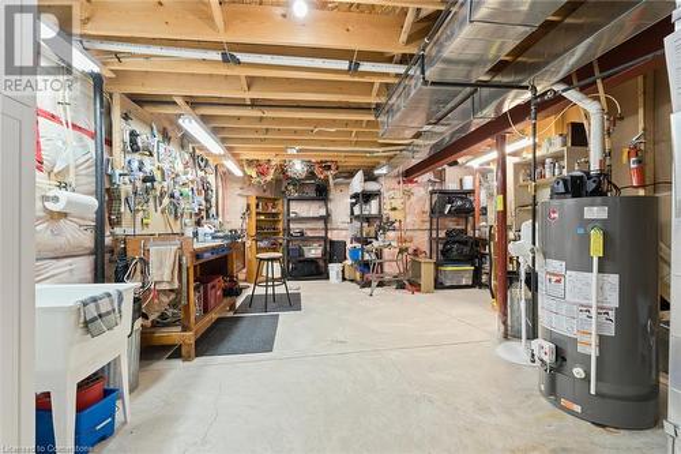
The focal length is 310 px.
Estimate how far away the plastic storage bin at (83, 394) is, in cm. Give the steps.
Edges: (35, 409), (105, 385)
Actual size ~ 39.7 cm
Apparent size = sqrt((105 - 35)**2 + (409 - 385)**2) = 74 px
Depth = focal length * actual size / apparent size = 310 * 39.7 / 74 = 166.3 cm
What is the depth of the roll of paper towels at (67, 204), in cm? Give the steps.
Edges: (42, 196), (98, 208)
Actual size ~ 39.8 cm
Apparent size = sqrt((98 - 42)**2 + (208 - 196)**2) = 57 px
Depth = focal length * actual size / apparent size = 310 * 39.8 / 57 = 216.5 cm
